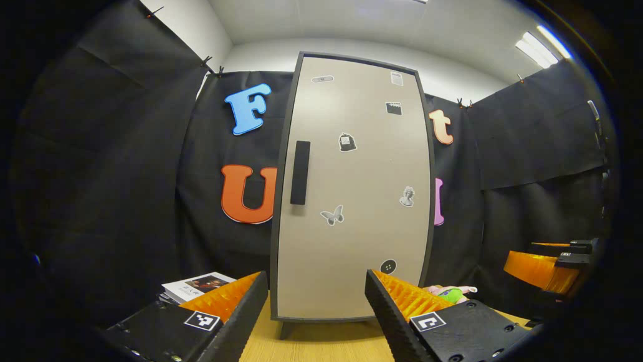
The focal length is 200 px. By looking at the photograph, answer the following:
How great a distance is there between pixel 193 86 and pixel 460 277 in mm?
1977

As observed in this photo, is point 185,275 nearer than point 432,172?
No

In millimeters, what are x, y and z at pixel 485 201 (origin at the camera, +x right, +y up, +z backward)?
(960, -132, -877)

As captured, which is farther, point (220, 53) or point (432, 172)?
point (220, 53)

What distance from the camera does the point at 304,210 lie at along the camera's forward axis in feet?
1.387

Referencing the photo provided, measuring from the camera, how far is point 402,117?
47.8cm

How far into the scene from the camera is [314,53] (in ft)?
1.616

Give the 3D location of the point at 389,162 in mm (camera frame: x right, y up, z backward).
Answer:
(161, 51, -455)

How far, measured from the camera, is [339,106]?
18.40 inches

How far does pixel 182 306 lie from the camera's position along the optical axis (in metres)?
0.070

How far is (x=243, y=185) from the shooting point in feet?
2.828

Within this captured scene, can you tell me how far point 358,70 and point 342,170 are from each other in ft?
1.144

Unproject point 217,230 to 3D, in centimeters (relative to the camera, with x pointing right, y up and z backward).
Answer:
(-48.5, -25.7, -81.1)

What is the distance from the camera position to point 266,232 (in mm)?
812

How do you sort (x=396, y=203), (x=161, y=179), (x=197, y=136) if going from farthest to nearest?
1. (x=197, y=136)
2. (x=161, y=179)
3. (x=396, y=203)

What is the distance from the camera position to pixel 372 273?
142mm

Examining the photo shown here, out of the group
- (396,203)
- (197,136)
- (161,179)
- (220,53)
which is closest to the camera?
(396,203)

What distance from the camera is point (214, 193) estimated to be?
83.9 centimetres

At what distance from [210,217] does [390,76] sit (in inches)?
38.12

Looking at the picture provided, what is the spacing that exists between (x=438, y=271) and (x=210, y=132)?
1.481 m

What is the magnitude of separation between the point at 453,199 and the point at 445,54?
1.607 m

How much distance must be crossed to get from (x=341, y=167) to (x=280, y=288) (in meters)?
0.349

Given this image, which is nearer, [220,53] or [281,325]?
[281,325]
